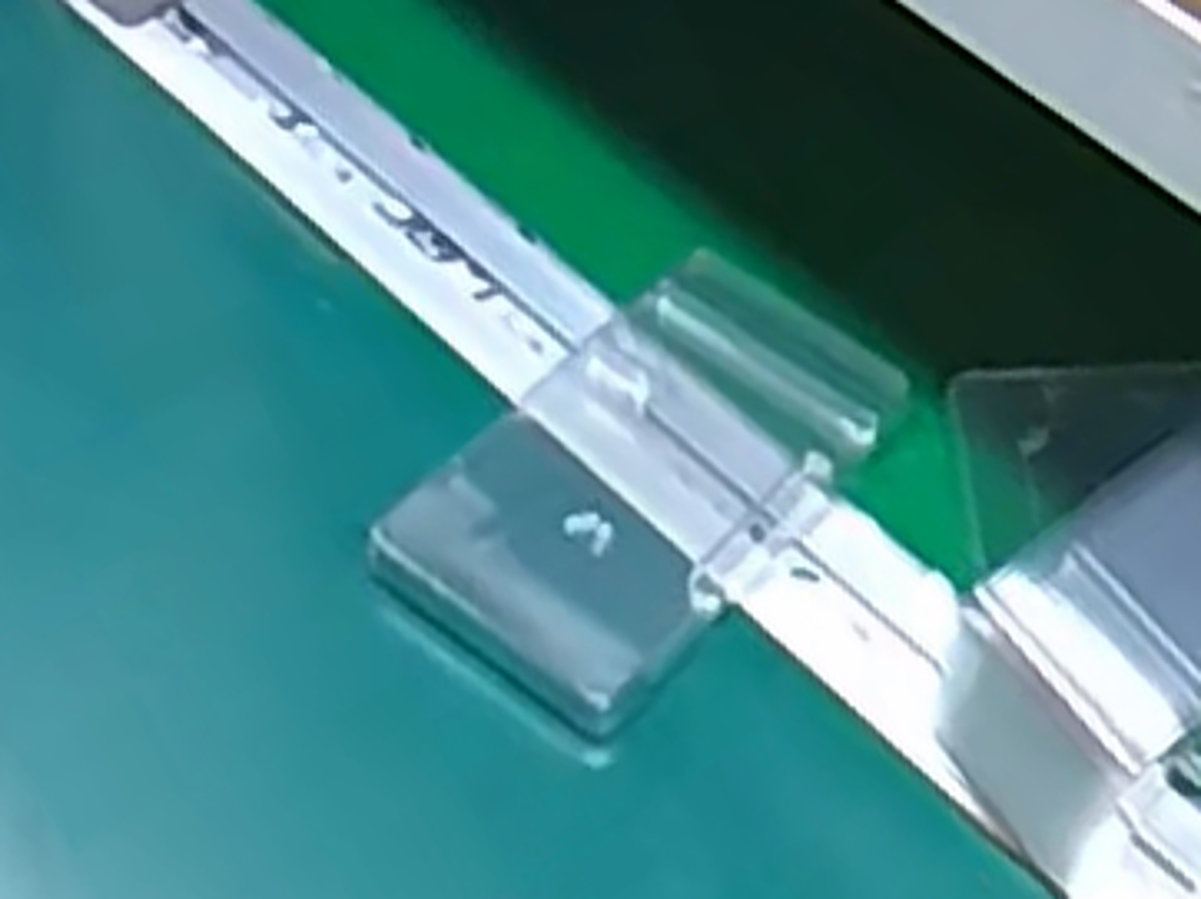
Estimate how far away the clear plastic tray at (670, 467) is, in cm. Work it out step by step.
Opposite edges: (791, 298), (470, 654)
True span ≈ 12.3 cm
Span in pixels = √((791 − 470)² + (654 − 298)²) = 479 px
Focal length ≈ 2130 px
Depth = focal length × true span ÷ span in pixels = 2130 × 12.3 ÷ 479 = 54.7 cm
